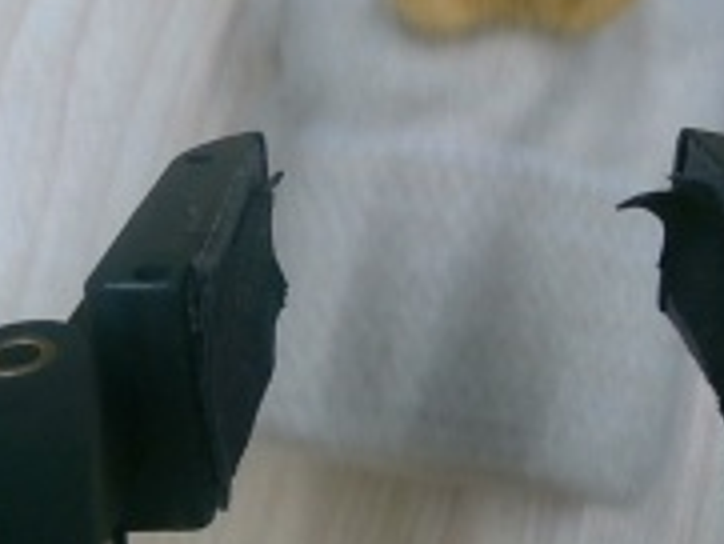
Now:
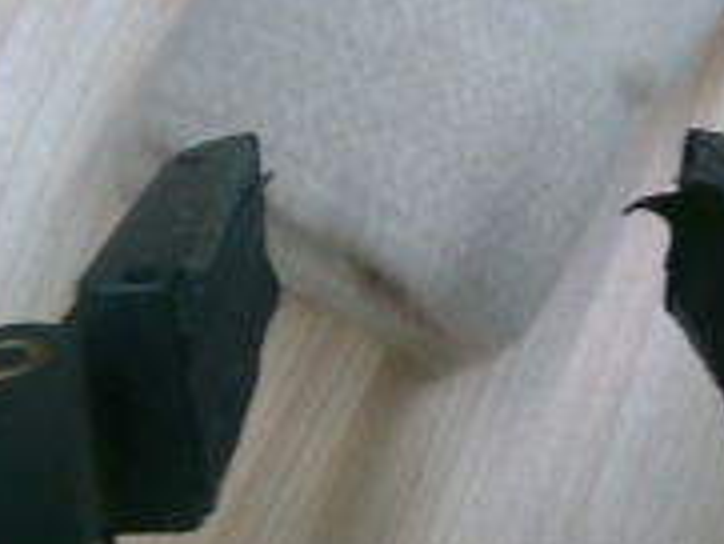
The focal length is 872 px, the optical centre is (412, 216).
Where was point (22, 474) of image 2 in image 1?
on the gripper
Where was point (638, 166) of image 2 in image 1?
hidden
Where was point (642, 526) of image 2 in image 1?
out of view
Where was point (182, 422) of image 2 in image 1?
on the gripper
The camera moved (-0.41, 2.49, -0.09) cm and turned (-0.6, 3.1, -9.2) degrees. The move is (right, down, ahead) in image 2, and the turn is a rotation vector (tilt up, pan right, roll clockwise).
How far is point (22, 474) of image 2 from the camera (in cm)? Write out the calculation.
Same point in image 1: it moves with the camera, so can't triangulate
Estimated depth ≈ 6.0 cm
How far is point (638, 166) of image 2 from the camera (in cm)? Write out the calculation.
Same point in image 1: hidden, so can't triangulate
Estimated depth ≈ 18.3 cm
